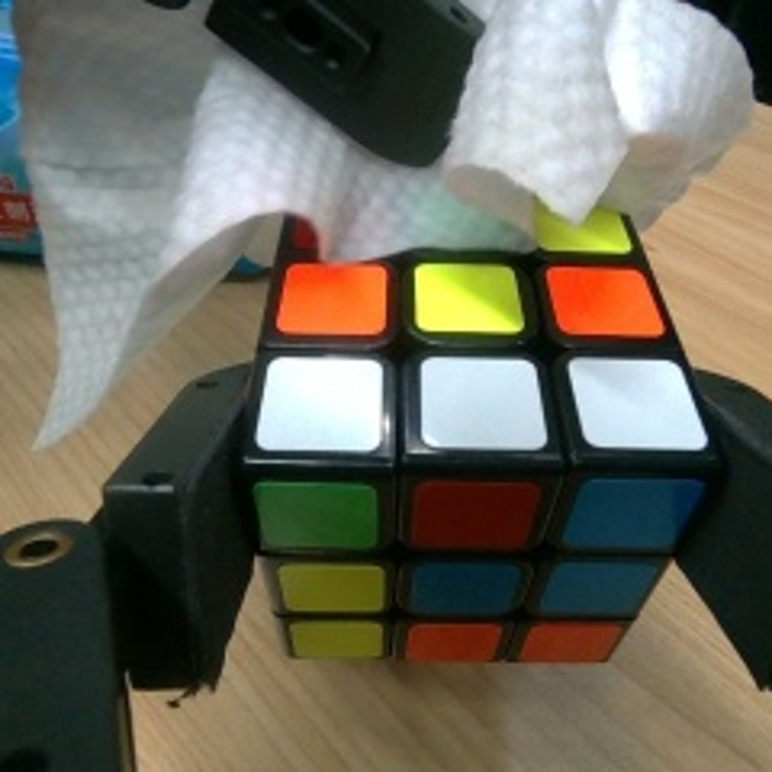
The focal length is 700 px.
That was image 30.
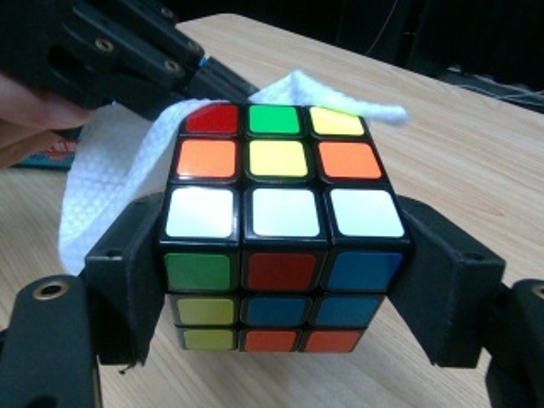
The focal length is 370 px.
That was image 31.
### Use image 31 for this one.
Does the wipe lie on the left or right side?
Left.

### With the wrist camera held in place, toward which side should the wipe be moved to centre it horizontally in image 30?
Right.

